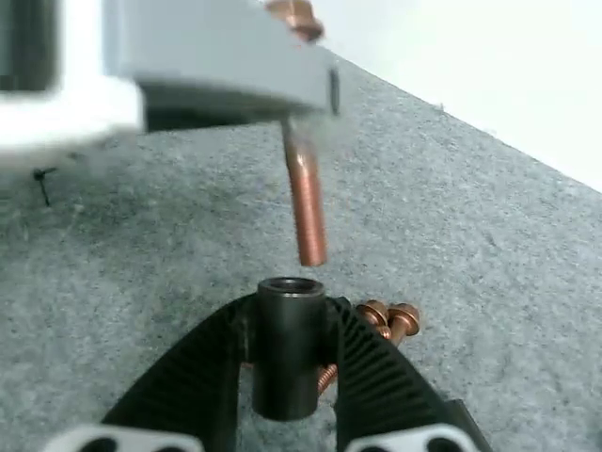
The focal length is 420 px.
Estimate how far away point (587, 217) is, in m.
0.357
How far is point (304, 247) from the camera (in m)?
0.118
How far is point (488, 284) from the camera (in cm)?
27.7
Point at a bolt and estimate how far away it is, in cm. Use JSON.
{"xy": [404, 315], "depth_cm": 23.0}
